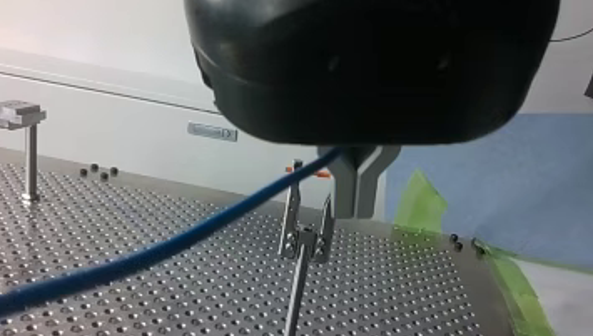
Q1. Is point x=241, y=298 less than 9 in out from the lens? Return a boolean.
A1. False

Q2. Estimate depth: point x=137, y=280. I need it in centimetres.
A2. Its depth is about 46.8 cm.

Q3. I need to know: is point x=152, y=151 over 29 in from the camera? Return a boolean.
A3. True

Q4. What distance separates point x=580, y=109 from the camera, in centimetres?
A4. It's 126.6 cm away.

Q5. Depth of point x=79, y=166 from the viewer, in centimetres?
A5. Close to 75.2 cm.

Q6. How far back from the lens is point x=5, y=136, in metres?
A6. Estimated at 1.281 m.

